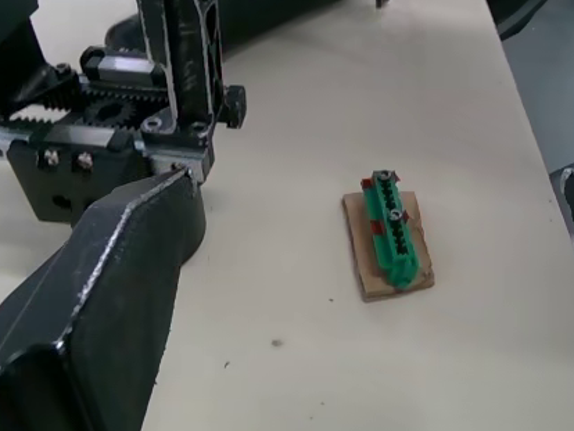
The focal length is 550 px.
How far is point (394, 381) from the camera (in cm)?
17.5
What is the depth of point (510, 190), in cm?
23.9
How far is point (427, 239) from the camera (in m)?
0.218
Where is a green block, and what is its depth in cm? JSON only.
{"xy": [394, 245], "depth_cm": 19.6}
